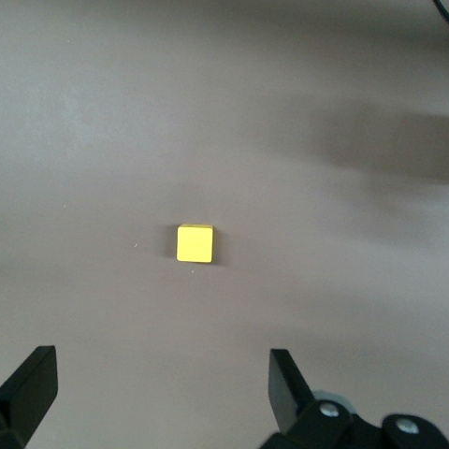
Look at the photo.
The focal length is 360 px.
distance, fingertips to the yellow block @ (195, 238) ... 14.2 in.
